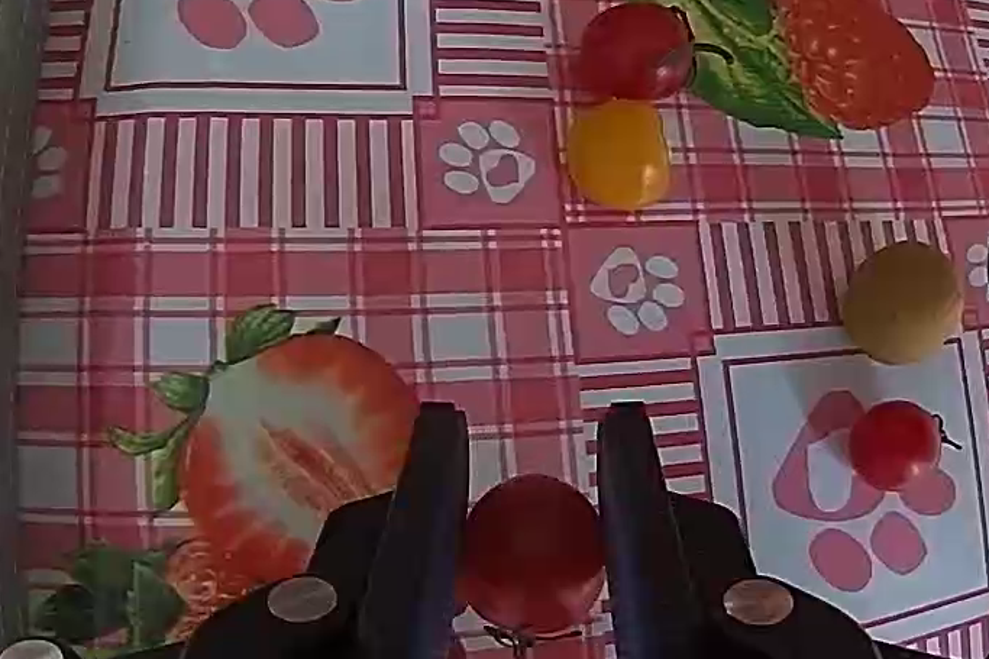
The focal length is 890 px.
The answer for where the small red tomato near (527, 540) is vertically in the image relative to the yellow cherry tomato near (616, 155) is down.
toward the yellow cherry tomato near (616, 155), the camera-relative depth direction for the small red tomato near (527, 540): farther
